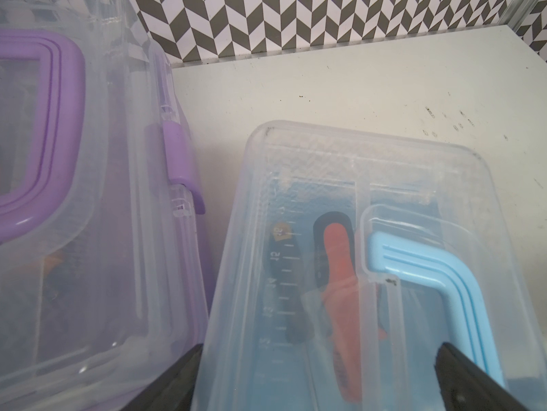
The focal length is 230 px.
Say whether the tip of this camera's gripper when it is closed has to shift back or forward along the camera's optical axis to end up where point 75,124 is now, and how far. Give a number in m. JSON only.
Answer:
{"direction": "forward", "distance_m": 0.038}

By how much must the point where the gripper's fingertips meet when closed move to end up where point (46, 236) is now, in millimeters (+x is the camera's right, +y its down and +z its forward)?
(-103, -42, 12)

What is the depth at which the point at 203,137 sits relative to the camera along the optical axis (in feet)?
0.995

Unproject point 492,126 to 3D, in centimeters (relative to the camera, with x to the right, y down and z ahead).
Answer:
(34.2, -11.7, 31.8)

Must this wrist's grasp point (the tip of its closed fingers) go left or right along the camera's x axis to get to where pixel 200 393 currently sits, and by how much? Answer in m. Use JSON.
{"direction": "left", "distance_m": 0.040}

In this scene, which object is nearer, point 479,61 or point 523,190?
point 523,190

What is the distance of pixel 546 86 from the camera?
36.8 cm

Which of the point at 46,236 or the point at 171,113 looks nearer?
the point at 46,236

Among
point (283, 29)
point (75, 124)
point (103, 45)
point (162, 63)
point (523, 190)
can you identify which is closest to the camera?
point (75, 124)

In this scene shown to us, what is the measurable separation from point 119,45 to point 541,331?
0.437m

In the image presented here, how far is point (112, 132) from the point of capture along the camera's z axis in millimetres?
141

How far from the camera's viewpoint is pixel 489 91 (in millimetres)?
356

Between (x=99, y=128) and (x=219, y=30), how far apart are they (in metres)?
0.300

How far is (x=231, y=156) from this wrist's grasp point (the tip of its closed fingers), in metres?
0.232

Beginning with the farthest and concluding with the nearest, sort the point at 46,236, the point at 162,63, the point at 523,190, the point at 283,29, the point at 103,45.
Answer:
the point at 283,29
the point at 523,190
the point at 162,63
the point at 103,45
the point at 46,236

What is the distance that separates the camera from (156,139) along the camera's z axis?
159mm

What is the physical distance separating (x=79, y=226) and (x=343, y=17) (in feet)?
1.486

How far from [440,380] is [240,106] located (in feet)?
1.108

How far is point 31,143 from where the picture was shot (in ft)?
0.392

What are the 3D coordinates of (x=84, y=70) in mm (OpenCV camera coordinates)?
(-108, -73, 152)

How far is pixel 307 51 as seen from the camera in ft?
1.313

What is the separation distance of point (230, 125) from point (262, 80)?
97 millimetres

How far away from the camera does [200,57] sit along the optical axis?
0.378 meters

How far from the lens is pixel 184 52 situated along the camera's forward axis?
36.9cm

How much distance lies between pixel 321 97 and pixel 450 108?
207 mm

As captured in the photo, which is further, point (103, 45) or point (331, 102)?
point (331, 102)

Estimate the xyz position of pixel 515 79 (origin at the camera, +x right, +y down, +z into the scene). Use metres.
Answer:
(0.447, -0.220, 0.373)
